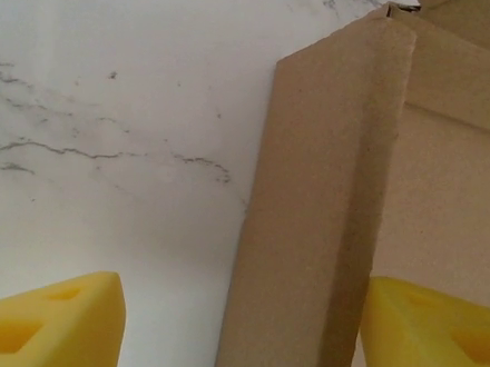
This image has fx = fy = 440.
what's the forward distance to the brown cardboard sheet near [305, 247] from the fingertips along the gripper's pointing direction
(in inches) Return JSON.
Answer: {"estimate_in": 0.3}
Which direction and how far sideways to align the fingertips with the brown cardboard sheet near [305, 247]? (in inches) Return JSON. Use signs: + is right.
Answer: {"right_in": 0.5}
